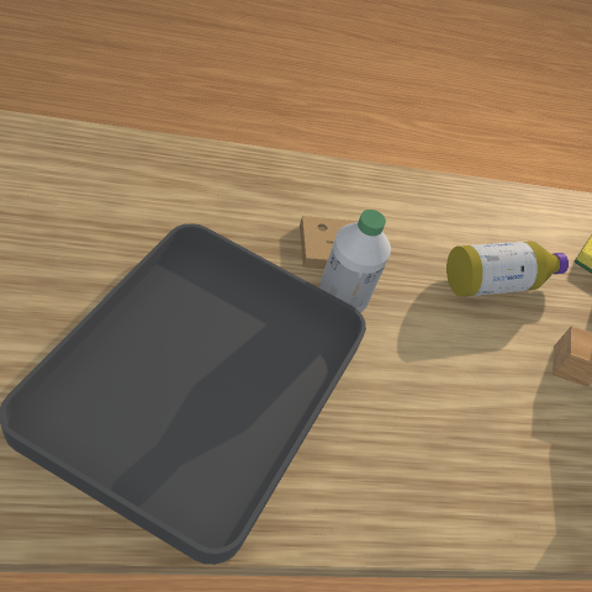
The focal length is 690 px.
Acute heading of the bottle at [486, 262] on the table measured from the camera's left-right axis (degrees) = 14°
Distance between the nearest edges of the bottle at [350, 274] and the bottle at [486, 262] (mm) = 122 millimeters
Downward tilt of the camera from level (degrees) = 51°
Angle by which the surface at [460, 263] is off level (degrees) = 90°
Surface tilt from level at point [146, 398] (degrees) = 0°
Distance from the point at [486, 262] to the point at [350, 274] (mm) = 199 millimeters
